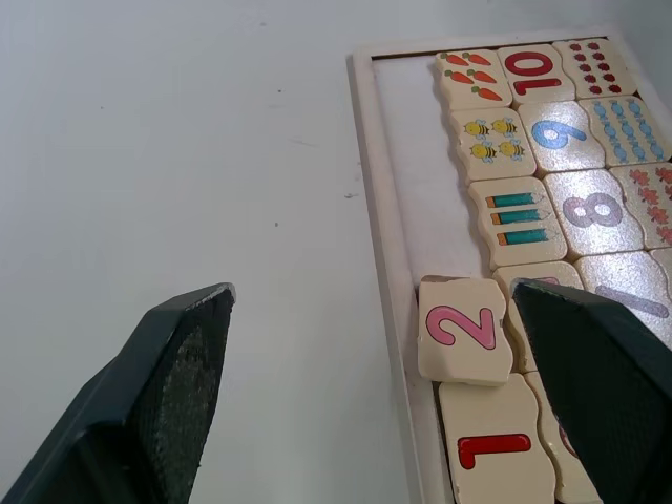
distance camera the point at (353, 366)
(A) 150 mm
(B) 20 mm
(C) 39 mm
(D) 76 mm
(A) 150 mm

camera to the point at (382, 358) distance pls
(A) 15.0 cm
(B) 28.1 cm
(A) 15.0 cm

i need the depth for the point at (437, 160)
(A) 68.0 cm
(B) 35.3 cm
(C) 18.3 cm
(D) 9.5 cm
(C) 18.3 cm

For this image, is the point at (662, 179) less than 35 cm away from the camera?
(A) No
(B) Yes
(B) Yes

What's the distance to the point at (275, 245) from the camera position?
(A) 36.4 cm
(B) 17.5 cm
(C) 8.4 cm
(B) 17.5 cm

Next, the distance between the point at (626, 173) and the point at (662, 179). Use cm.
1.4 cm.

